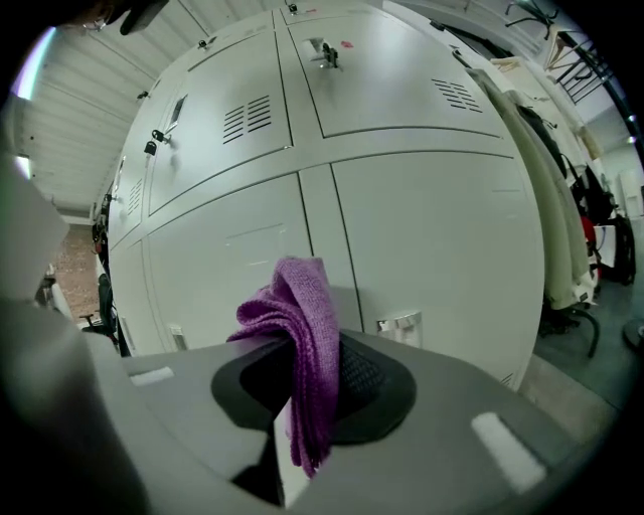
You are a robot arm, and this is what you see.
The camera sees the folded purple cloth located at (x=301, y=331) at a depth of 9 cm.
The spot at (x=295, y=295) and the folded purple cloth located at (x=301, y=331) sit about 2 cm from each other.
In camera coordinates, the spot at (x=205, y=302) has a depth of 15 cm.
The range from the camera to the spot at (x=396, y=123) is 12 cm.
